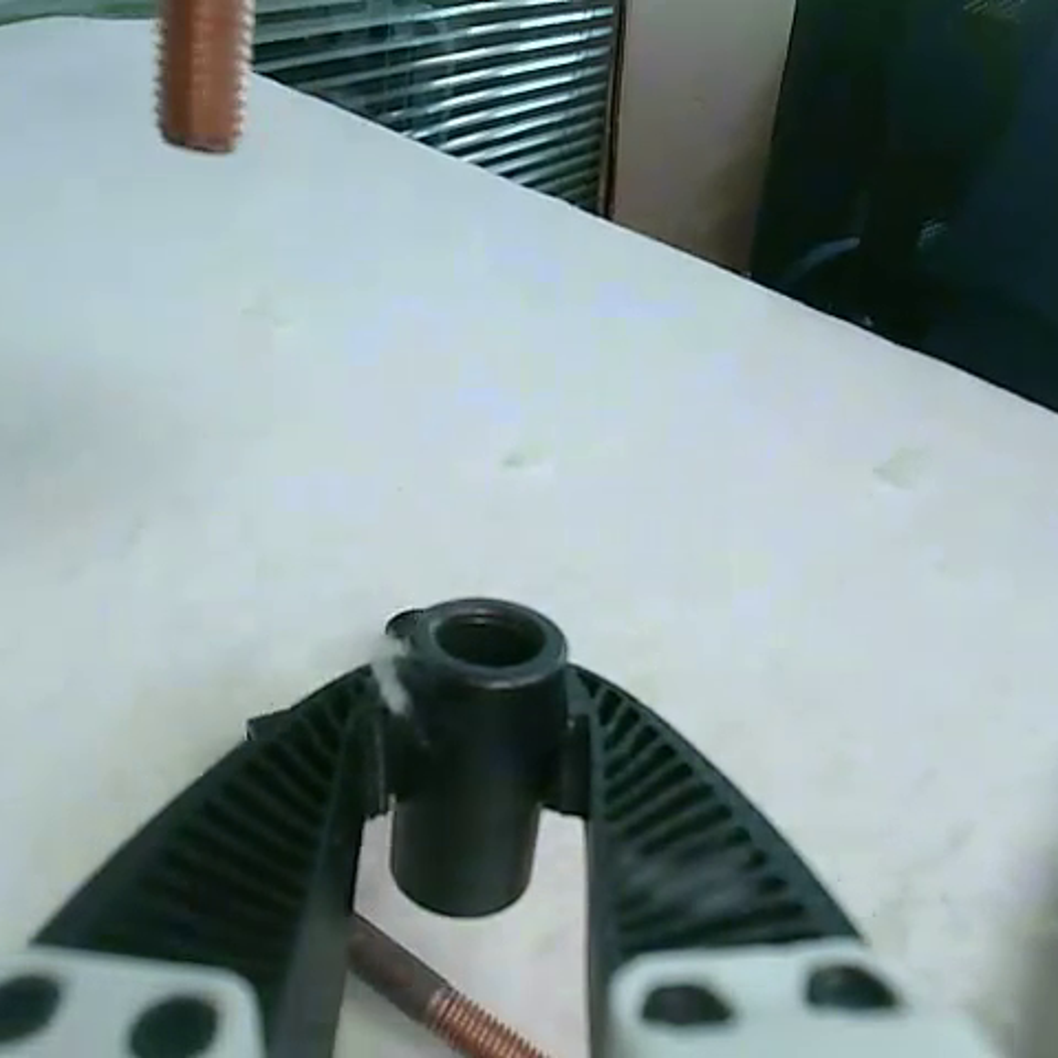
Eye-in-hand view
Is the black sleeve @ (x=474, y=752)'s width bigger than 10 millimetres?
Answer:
yes
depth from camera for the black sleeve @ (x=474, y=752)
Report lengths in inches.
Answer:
That's 4.6 inches.
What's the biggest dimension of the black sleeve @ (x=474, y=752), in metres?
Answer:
I'd guess 0.042 metres.
